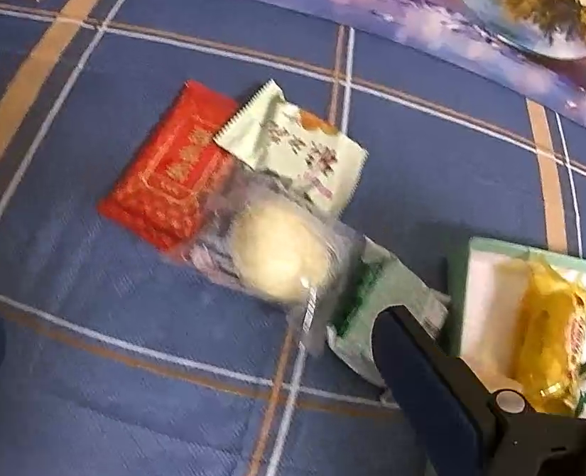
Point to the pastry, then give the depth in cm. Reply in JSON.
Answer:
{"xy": [279, 253], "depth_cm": 21.8}

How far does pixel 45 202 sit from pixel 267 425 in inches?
7.32

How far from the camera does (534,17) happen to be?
0.310 m

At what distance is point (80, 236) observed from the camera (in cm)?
23.3

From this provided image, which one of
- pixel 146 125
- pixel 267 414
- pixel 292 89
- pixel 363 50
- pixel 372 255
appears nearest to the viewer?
pixel 267 414

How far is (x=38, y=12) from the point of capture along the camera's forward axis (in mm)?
286

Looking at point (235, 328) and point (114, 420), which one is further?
point (235, 328)

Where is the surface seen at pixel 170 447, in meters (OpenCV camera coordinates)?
(-0.058, 0.113, 0.205)

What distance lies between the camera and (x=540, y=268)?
264 mm

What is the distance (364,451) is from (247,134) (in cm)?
20.5

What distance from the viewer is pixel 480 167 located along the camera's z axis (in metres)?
0.325

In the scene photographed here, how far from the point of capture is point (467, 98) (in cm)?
35.2

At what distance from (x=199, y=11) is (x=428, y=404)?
13.31 inches

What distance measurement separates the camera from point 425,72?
0.352 m

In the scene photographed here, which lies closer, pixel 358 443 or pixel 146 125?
pixel 358 443

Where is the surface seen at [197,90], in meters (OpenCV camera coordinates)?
(-0.064, -0.102, 0.283)

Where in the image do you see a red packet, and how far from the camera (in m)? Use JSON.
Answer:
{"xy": [169, 169], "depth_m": 0.251}

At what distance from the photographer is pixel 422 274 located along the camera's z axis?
27.7 centimetres

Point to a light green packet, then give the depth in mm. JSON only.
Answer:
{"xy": [290, 143], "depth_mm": 268}

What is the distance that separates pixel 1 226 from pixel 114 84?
0.129m
